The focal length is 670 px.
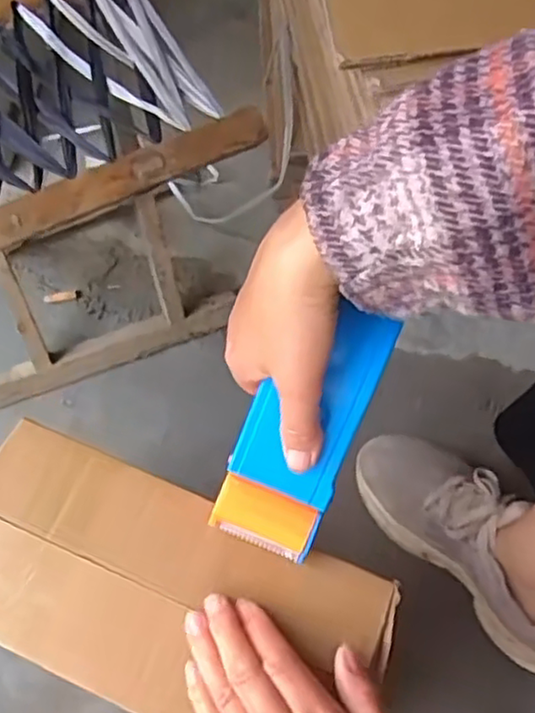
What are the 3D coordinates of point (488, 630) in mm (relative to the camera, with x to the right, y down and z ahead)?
(196, 246, 611)

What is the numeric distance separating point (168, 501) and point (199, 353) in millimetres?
297

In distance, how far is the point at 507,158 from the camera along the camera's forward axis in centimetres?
26.1

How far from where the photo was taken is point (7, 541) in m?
0.40

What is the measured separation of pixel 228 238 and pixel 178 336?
14.2 centimetres

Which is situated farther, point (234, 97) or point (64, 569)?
point (234, 97)

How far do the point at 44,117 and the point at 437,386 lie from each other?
0.43 metres

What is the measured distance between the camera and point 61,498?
1.343 feet

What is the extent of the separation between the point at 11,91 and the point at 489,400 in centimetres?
49.8

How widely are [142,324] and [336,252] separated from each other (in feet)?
1.39

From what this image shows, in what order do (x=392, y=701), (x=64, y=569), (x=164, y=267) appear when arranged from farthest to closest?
(x=164, y=267), (x=392, y=701), (x=64, y=569)

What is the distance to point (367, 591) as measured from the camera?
402 mm

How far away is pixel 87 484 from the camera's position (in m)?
0.41

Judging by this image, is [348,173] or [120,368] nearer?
[348,173]

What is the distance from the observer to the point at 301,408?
34.4cm

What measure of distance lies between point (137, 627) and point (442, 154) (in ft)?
0.97

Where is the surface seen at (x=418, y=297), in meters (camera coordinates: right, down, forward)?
(0.068, -0.027, 0.315)

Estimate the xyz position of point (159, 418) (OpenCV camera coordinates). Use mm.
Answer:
(-109, 63, 663)

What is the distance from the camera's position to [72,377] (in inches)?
26.49

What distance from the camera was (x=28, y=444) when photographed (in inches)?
16.63

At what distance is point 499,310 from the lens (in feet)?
1.00

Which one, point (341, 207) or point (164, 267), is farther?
point (164, 267)

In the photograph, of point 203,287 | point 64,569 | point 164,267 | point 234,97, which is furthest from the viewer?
point 234,97
